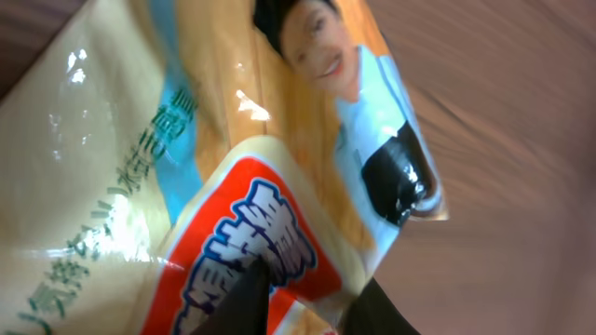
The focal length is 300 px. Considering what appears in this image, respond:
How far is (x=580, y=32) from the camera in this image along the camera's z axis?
0.273 metres

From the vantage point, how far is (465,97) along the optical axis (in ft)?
0.614

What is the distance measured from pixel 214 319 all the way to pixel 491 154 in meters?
0.226

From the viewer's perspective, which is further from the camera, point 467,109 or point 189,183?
point 467,109

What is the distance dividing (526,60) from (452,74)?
10.0 centimetres

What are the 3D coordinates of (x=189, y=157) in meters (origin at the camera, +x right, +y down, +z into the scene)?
(-0.037, -0.004, 0.101)

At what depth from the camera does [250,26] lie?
0.105 meters

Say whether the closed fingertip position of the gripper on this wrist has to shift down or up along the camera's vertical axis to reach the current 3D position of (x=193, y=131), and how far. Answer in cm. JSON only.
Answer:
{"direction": "up", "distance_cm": 4.6}

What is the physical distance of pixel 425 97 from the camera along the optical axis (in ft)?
0.543

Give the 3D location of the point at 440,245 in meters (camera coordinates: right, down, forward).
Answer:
(0.095, 0.051, 0.201)

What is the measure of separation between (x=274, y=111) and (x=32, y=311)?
0.093 metres

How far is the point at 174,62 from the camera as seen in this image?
0.307 ft

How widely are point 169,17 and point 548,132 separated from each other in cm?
32.3

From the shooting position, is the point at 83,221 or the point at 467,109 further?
the point at 467,109

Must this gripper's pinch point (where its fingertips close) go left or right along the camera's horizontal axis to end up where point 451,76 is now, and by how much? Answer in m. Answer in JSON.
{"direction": "right", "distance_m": 0.090}

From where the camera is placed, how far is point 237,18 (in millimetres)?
102

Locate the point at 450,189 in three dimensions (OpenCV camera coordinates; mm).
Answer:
(98, 14, 196)

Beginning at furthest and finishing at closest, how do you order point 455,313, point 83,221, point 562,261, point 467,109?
point 562,261
point 455,313
point 467,109
point 83,221

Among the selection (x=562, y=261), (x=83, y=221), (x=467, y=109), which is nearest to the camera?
(x=83, y=221)

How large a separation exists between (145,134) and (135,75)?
0.018 m

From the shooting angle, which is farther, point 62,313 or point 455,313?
point 455,313

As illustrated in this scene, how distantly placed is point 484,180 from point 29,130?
252 mm

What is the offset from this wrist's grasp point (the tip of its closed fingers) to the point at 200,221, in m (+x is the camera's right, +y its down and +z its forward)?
(-0.032, -0.016, 0.007)

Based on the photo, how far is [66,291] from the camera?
0.294ft

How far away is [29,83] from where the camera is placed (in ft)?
0.253

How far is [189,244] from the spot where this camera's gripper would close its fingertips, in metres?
0.037

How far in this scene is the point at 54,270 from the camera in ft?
0.286
